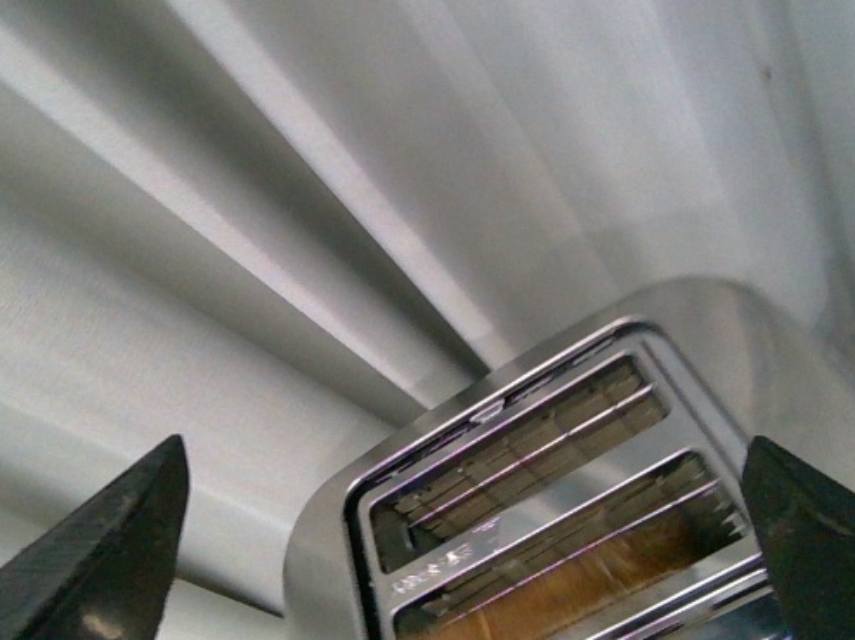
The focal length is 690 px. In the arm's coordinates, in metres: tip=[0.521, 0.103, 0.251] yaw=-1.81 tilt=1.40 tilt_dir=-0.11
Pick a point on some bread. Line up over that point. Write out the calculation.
Bread: at (569, 604)
Spot straight below the gripper: below the image
Error right in the image ≈ -0.050 m
Error up in the image ≈ 0.048 m
Image right, in the arm's axes = (cos(yaw), sin(yaw)) = (cos(-1.81), sin(-1.81)) = (-0.237, -0.972)
Image up, in the arm's axes = (-sin(yaw), cos(yaw)) = (0.972, -0.237)
Move = error right · image right + error up · image up = -0.050 · (-0.237, -0.972) + 0.048 · (0.972, -0.237) = (0.059, 0.037) m
Goal = tip + move = (0.521, 0.103) + (0.059, 0.037) = (0.580, 0.140) m
Distance to move = √(0.059² + 0.037²) = 0.070 m
Already lined up (within 0.02 m)? 0.070 ≥ 0.02, so no
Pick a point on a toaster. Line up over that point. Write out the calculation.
Toaster: at (359, 569)
Spot straight below the gripper: below the image
Error right in the image ≈ -0.140 m
Error up in the image ≈ 0.083 m
Image right, in the arm's axes = (cos(yaw), sin(yaw)) = (cos(-1.81), sin(-1.81)) = (-0.237, -0.972)
Image up, in the arm's axes = (-sin(yaw), cos(yaw)) = (0.972, -0.237)
Move = error right · image right + error up · image up = -0.140 · (-0.237, -0.972) + 0.083 · (0.972, -0.237) = (0.114, 0.116) m
Goal = tip + move = (0.521, 0.103) + (0.114, 0.116) = (0.635, 0.219) m
Distance to move = √(0.114² + 0.116²) = 0.163 m
Already lined up (within 0.02 m)? 0.163 ≥ 0.02, so no
